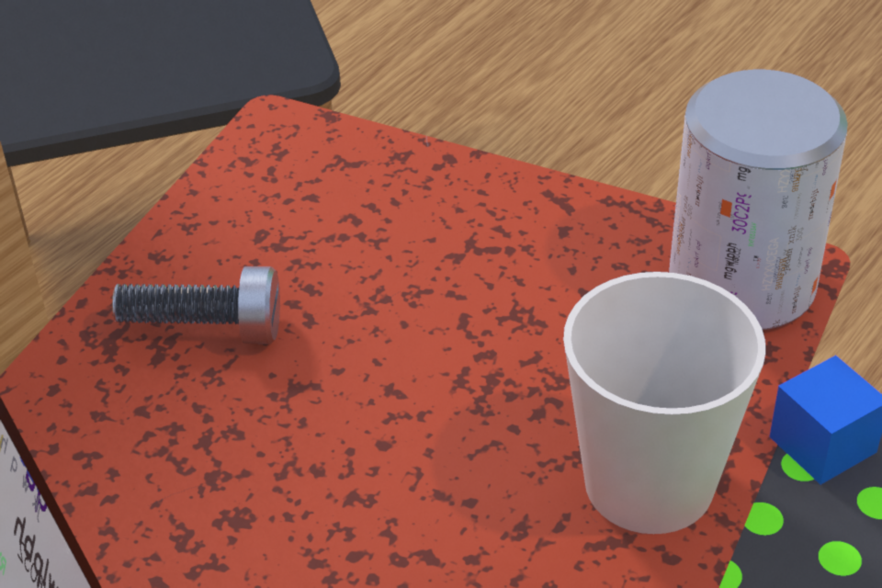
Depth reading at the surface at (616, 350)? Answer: 0.70 m, roughly.
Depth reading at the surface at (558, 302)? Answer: 0.81 m, roughly.
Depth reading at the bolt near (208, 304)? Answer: 0.78 m, roughly.
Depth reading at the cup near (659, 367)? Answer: 0.71 m, roughly.
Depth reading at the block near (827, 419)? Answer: 0.70 m, roughly.
